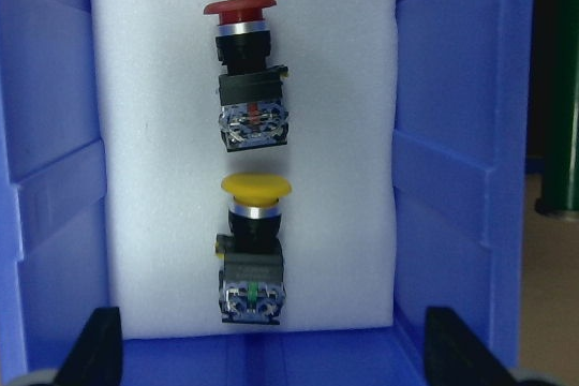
Which way and how far, horizontally and vertically, to line the fingers up with the red cap at (x=239, y=10), in millimeters? Spell it out.
Answer: Left by thirteen millimetres and up by one hundred eleven millimetres.
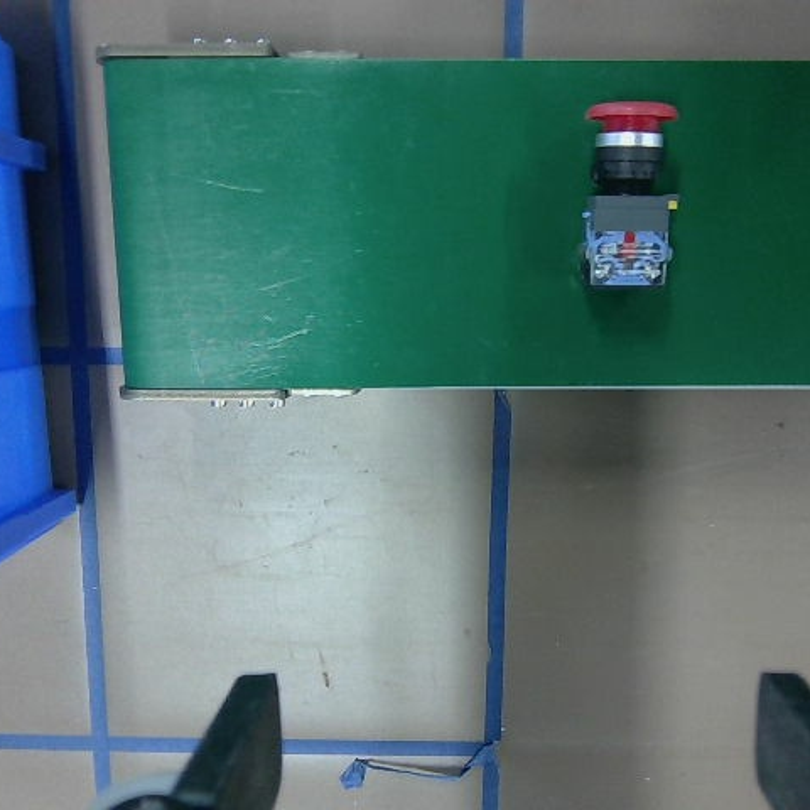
Which way and how far, horizontally and vertically, to line the fingers up with the red cap at (x=620, y=117), in millimeters? Spell it out.
Answer: Right by fifty-five millimetres and up by one hundred sixty-four millimetres.
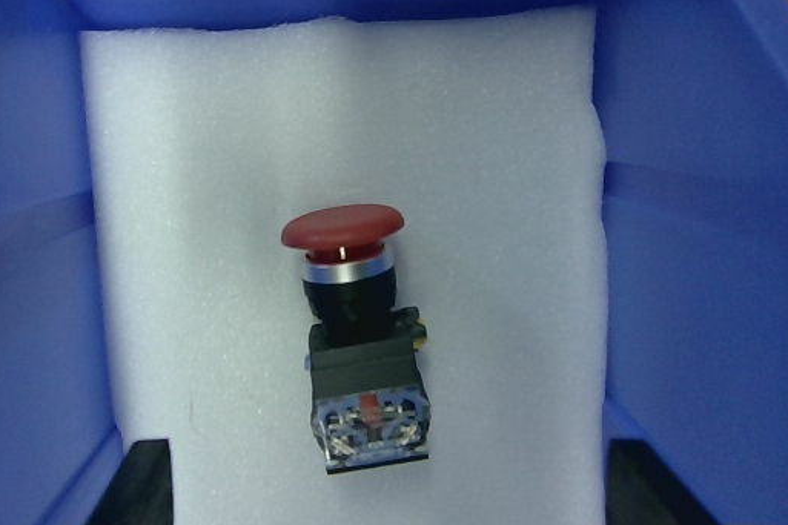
Which way and how far, horizontally and vertically, to line the fingers up with the red cap at (x=338, y=234), in millimeters? Spell it out.
Answer: Left by thirteen millimetres and up by forty-one millimetres.
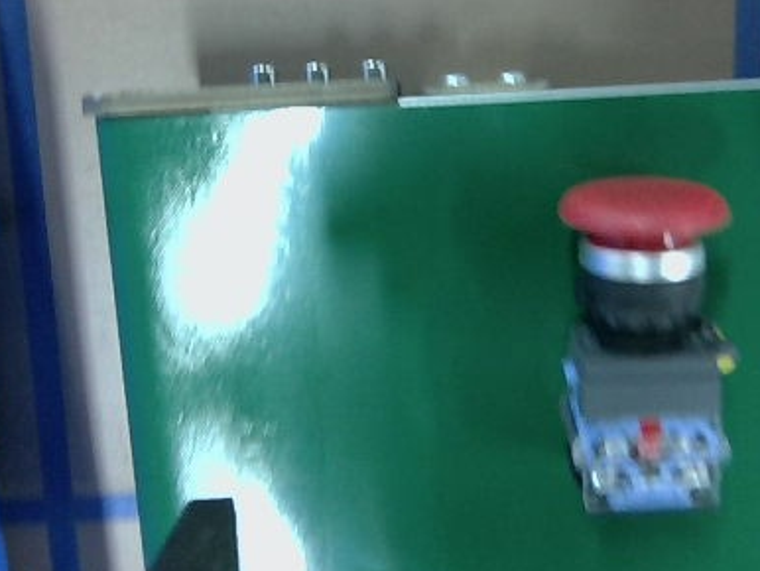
Which way and how far, horizontally and vertically, to line the fingers up with the red cap at (x=634, y=213), in millimeters? Spell it out.
Answer: Right by thirty-one millimetres and up by forty-four millimetres.
